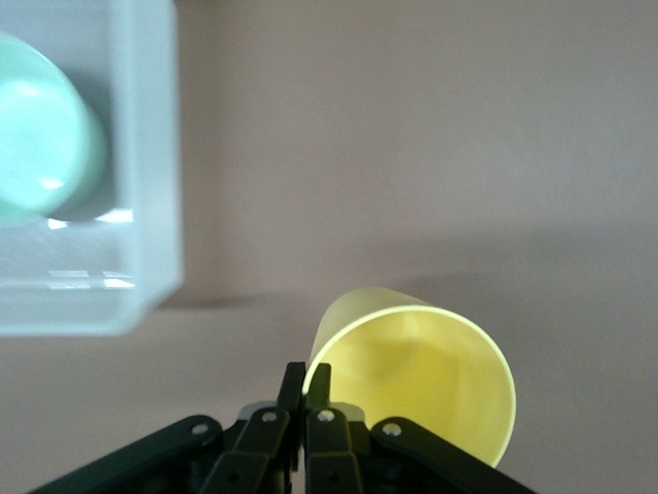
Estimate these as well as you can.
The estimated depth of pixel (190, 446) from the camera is 10.3cm.
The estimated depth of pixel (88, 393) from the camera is 30.5cm.
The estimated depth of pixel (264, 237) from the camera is 30.3cm.
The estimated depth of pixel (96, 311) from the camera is 24.8cm.
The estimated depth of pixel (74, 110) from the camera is 28.8cm.
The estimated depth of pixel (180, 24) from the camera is 29.2cm.
